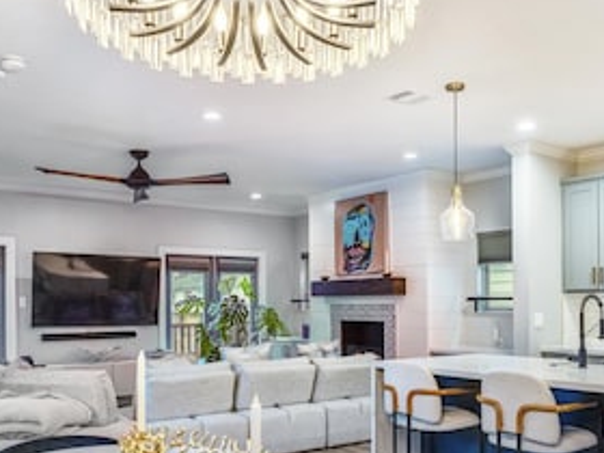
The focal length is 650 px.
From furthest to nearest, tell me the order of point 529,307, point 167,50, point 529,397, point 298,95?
1. point 529,307
2. point 298,95
3. point 529,397
4. point 167,50

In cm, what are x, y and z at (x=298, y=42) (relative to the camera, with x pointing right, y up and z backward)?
(-1, 68, -257)

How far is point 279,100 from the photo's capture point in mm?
4741

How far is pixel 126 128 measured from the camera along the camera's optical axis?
547 cm

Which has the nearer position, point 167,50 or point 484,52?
point 167,50

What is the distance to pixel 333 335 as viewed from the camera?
8213mm

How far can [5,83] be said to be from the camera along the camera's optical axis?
443 cm

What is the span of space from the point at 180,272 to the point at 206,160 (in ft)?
9.70

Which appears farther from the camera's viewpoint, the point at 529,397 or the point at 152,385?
the point at 152,385

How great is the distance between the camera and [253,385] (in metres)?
4.99

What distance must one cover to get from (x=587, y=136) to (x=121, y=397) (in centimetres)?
569

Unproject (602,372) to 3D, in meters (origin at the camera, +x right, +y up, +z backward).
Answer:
(1.65, -0.80, -3.44)

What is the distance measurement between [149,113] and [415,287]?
3.32m

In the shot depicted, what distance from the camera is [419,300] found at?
6.81 meters

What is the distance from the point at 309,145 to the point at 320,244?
2614mm

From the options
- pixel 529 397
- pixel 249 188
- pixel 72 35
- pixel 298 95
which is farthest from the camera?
pixel 249 188

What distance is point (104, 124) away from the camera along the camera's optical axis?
5347 millimetres

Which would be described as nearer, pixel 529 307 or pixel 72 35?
pixel 72 35

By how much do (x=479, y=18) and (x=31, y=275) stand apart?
635 cm

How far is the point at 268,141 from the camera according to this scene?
5.89 meters

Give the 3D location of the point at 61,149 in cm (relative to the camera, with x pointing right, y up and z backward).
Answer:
(-219, 67, -621)

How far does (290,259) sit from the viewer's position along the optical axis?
1022 cm

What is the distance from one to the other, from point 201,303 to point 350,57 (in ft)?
23.7
